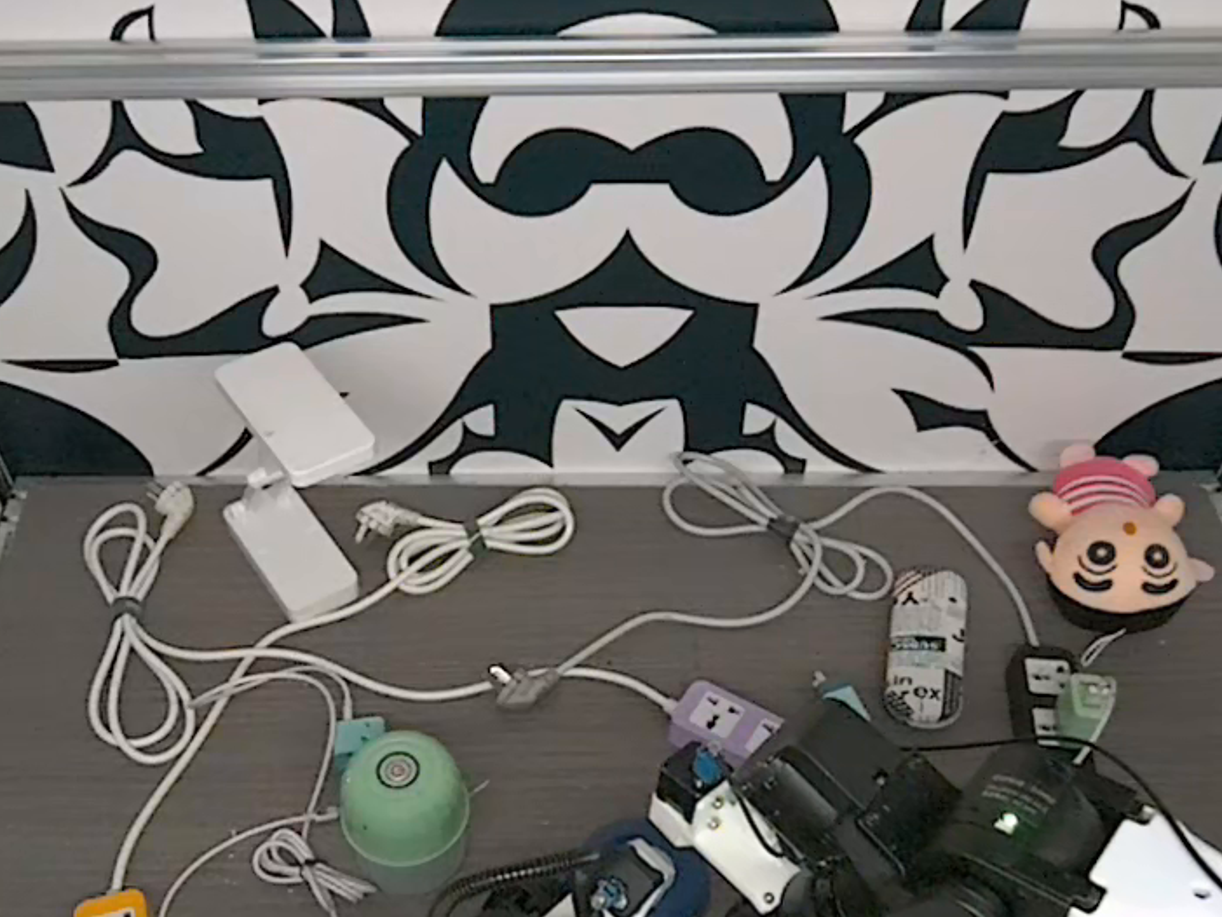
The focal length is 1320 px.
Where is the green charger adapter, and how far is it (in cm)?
(1081, 703), 98.1 cm
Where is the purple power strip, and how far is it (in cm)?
(698, 701), 104.4 cm
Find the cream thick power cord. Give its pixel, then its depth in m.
(522, 686), 1.049 m
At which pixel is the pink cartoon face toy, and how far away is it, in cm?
(1113, 551), 106.5 cm
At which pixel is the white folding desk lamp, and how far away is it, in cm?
(304, 434), 91.0 cm
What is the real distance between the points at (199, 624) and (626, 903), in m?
0.538
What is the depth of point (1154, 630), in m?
1.096
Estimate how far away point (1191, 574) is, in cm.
107.5
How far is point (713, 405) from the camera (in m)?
1.209
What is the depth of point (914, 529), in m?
1.179
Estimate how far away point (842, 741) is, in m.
0.584
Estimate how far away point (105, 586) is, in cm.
112.6
